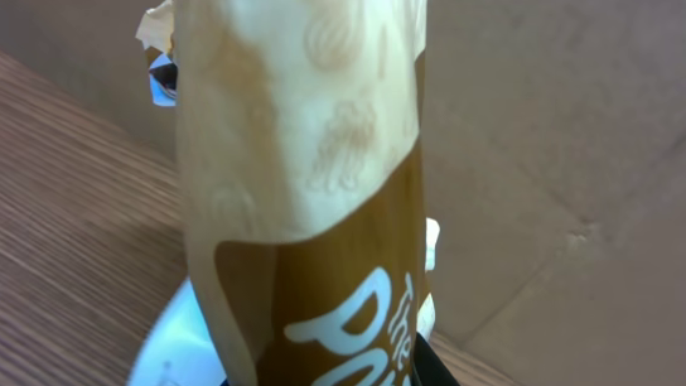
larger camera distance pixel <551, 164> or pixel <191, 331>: pixel <551, 164>
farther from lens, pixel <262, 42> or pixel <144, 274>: pixel <144, 274>
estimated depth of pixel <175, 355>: 0.15 m
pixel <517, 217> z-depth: 0.25 m
